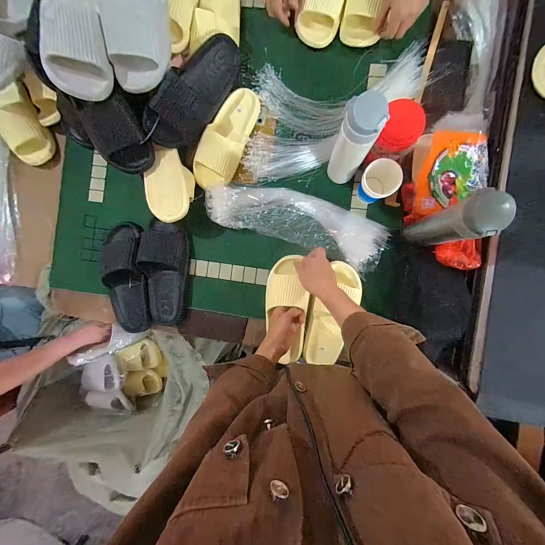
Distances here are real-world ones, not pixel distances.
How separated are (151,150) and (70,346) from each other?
66.1cm

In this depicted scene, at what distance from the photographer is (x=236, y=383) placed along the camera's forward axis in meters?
0.371

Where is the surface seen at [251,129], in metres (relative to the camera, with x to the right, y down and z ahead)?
(-0.050, -0.347, 0.595)

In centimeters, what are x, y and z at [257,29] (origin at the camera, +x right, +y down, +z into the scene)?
(-3.7, -59.0, 59.4)

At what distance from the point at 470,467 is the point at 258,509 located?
0.180 metres

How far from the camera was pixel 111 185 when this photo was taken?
64.6 centimetres

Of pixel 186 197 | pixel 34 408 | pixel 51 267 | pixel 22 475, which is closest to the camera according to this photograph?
pixel 186 197

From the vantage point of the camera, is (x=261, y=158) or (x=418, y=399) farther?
(x=261, y=158)

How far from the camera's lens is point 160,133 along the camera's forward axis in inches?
21.36

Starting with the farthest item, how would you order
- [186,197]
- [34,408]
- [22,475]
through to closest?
[22,475]
[34,408]
[186,197]

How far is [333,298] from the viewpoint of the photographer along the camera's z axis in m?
0.418

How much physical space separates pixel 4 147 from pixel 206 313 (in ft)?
2.345

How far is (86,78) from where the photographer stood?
0.449 m

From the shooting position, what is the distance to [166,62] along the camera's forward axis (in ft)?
1.591

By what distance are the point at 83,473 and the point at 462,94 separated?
4.883 ft

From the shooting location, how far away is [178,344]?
71.2 cm

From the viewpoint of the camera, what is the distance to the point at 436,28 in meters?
0.560

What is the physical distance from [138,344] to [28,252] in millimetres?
398

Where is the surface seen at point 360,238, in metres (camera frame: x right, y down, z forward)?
(0.200, -0.077, 0.557)

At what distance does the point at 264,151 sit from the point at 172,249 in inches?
12.68

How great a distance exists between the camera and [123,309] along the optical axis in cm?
60.3

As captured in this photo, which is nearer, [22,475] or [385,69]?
[385,69]

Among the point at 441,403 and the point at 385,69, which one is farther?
the point at 385,69
